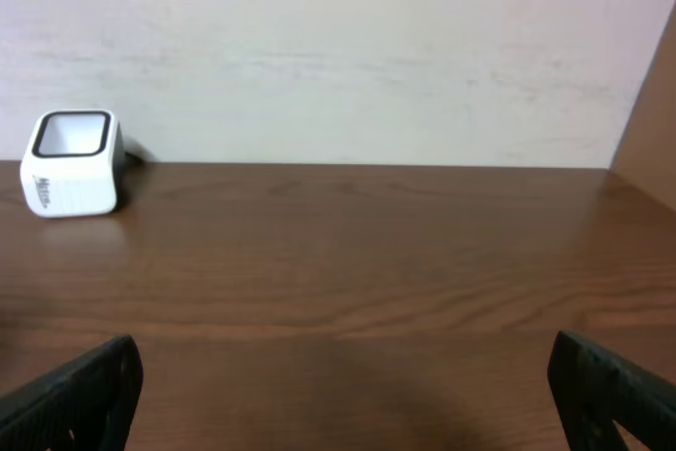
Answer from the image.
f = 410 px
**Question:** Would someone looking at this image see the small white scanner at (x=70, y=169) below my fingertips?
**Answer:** No.

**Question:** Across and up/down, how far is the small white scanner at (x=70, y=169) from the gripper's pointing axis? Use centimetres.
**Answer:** 28.2 centimetres to the left, 5.2 centimetres down.

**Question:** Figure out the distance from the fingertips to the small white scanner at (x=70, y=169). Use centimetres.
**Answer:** 43.8 centimetres.

